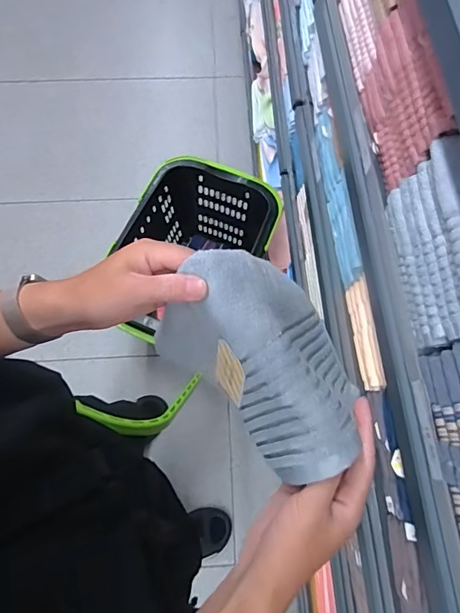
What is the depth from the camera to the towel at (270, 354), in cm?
38.1
